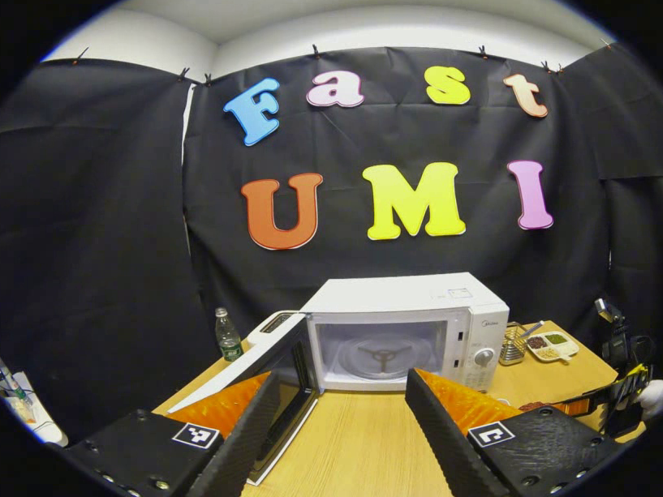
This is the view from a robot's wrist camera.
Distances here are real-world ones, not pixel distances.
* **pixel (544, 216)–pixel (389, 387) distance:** 855 mm
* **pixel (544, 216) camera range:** 711 mm
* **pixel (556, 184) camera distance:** 682 mm
